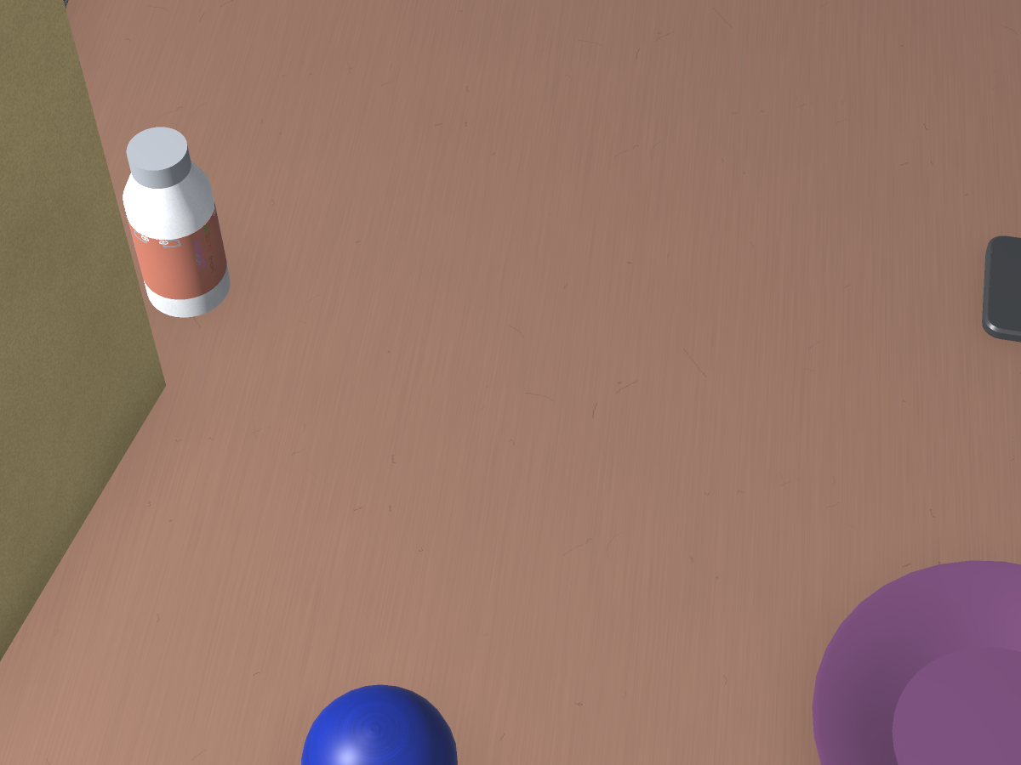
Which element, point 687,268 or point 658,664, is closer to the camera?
point 658,664

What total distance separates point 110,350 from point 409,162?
242 millimetres

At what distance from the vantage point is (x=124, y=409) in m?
0.895

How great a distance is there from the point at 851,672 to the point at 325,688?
240 mm

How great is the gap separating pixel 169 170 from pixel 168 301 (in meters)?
0.092

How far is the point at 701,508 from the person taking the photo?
0.888 metres

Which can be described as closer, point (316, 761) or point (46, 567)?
point (316, 761)

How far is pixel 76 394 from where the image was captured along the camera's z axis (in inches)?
33.01

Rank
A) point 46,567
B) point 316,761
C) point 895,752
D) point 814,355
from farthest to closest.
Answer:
point 814,355 → point 46,567 → point 895,752 → point 316,761

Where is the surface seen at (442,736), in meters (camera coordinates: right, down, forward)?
(-0.029, 0.149, 0.758)

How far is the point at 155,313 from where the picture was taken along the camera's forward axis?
3.166 ft

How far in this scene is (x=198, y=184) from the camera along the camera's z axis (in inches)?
35.77

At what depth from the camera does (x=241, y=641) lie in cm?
84.5

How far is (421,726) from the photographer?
2.467 feet

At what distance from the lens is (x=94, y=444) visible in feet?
2.864

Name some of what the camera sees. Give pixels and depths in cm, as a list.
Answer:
- bottle (174, 225): 90.6 cm

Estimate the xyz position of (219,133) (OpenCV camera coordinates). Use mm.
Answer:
(-169, -145, 1046)

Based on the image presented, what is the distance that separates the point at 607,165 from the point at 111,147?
0.938 feet
